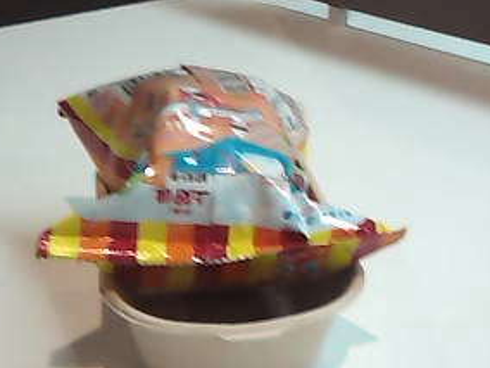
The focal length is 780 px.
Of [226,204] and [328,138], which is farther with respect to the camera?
[328,138]

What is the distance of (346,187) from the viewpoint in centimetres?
52.1

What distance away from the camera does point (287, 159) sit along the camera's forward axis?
329mm

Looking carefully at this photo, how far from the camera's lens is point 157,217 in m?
0.308

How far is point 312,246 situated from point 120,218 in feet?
0.251

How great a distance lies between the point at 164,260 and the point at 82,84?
0.415m

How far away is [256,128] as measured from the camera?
333 mm

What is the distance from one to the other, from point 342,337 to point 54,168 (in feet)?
0.834

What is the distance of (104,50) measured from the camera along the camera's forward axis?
0.774 meters

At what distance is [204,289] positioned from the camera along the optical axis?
1.128ft

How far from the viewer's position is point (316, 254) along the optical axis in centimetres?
31.7

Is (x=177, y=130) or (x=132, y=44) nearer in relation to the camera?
(x=177, y=130)

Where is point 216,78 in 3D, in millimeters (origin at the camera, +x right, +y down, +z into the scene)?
(-13, -49, 371)

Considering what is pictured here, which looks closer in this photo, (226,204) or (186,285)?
(226,204)

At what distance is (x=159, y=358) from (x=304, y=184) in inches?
3.76

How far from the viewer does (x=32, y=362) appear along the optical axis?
353mm

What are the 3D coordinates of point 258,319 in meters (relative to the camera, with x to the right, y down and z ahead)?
(0.006, 0.062, 0.358)
